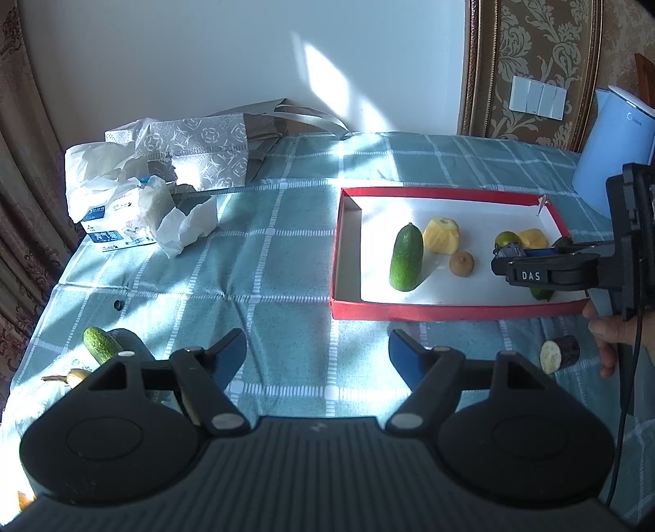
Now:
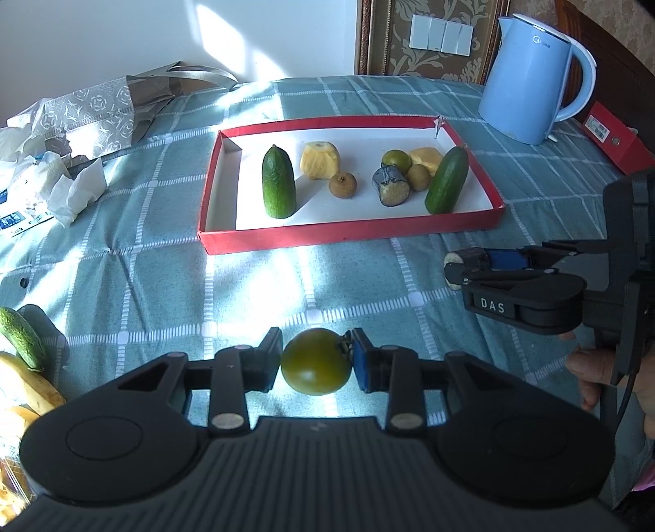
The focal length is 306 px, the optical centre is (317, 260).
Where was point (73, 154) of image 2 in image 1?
[178, 181]
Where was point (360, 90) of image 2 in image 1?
[467, 155]
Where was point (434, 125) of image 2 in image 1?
[538, 203]
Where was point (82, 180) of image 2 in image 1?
[195, 216]
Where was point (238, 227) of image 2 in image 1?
[366, 296]
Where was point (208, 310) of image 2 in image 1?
[332, 374]
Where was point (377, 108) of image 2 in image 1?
[484, 177]
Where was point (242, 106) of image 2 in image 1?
[356, 160]
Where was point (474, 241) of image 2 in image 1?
[566, 326]
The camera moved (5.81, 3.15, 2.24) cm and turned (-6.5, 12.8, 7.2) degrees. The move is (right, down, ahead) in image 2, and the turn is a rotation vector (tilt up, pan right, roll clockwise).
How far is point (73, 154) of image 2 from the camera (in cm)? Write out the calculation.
In image 1: (178, 181)
Lens distortion: too large to triangulate
Depth by eye ≈ 36.2 cm
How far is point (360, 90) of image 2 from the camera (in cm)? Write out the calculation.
In image 1: (467, 155)
Lens distortion: too large to triangulate
Depth by eye ≈ 50.3 cm
